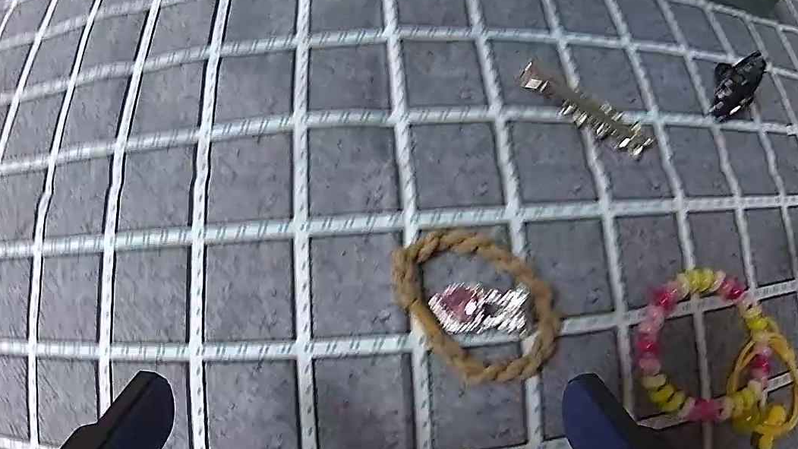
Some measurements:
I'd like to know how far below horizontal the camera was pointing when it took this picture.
~72 deg.
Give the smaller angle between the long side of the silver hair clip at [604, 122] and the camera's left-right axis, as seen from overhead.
~28 deg.
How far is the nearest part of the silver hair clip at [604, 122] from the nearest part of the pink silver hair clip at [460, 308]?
~7.4 cm.
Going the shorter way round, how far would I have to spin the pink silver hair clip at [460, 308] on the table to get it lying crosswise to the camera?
~1 deg.
